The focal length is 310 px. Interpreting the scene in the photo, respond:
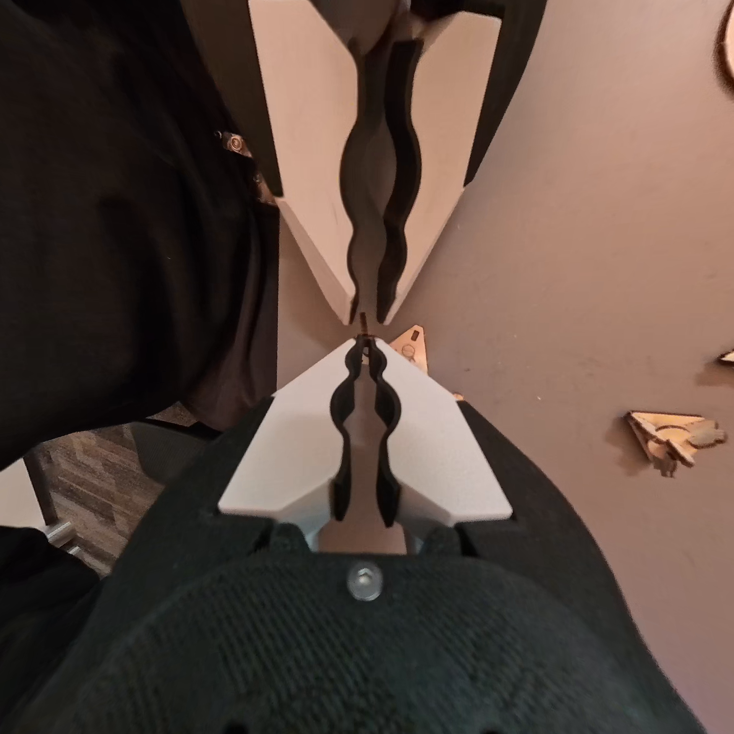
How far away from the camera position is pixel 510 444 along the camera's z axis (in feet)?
0.260

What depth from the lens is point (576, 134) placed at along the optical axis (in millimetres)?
130

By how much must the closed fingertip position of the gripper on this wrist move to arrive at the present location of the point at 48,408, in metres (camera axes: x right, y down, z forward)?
(-0.224, 0.044, 0.064)

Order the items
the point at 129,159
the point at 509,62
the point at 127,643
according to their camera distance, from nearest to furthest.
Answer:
1. the point at 127,643
2. the point at 509,62
3. the point at 129,159

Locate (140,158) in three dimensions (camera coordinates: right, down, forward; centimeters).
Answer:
(-15.1, -13.9, 20.5)

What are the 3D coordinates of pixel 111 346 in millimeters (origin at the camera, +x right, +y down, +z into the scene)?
(-194, -15, 233)

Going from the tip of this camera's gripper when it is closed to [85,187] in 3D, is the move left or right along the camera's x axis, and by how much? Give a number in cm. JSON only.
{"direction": "left", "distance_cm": 17.4}

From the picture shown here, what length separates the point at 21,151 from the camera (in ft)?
0.556

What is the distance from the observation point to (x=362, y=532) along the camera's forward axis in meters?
0.243

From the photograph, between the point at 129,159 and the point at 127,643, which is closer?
the point at 127,643

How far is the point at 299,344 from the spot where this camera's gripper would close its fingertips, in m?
0.073

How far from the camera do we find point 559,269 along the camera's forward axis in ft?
0.481

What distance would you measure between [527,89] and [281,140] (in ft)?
0.383

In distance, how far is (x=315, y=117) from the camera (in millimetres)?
84

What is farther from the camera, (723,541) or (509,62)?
(723,541)

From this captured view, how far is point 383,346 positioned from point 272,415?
0.054 metres

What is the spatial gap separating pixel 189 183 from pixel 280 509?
26.3cm

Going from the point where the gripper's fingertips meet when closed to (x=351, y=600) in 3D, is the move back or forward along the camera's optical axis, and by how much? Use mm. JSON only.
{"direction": "back", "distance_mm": 105}

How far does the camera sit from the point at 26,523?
2.001 meters

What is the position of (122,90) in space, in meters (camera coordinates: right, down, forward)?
(-0.160, -0.181, 0.201)

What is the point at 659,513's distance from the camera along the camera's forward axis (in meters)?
0.164

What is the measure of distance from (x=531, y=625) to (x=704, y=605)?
22.5cm

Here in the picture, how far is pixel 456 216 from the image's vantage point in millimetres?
155

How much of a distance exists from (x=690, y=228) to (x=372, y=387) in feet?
0.541

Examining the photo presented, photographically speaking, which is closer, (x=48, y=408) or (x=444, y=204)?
(x=444, y=204)

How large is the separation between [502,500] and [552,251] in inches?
5.07

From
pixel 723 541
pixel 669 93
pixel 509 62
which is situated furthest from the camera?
pixel 723 541
